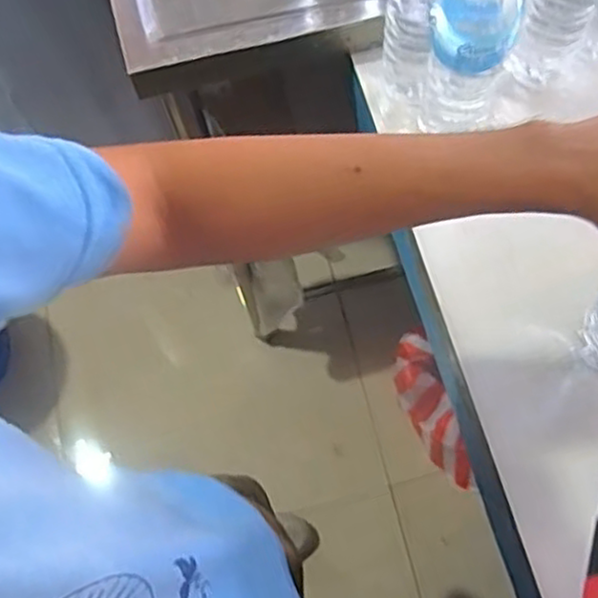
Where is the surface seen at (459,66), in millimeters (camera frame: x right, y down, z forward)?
(129, -185, 563)

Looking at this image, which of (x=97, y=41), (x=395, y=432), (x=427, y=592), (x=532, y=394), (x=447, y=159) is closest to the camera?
(x=447, y=159)

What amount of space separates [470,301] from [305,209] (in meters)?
0.280

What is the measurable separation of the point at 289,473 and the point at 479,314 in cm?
94.4

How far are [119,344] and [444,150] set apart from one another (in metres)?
1.342

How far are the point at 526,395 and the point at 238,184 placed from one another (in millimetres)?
325

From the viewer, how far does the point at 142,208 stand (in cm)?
38.7

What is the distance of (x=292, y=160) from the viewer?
38.7 centimetres

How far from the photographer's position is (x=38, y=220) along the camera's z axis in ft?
1.005

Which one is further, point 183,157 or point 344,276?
point 344,276

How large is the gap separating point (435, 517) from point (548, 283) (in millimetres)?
872

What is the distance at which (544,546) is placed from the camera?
1.685ft

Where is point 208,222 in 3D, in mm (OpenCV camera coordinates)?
(-48, -42, 399)

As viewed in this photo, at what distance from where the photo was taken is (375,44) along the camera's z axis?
0.719 metres

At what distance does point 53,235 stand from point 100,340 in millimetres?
1361

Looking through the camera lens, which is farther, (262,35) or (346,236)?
(262,35)

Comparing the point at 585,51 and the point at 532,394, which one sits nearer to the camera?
the point at 532,394

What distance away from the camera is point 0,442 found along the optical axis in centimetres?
29.7

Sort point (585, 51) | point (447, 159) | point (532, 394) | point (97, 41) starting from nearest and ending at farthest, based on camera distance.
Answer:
point (447, 159), point (532, 394), point (585, 51), point (97, 41)

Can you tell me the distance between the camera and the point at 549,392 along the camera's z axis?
0.579m

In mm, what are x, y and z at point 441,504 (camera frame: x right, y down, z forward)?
(289, 411, 1393)

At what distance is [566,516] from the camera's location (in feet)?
1.691

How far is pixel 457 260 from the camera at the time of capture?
0.650 m
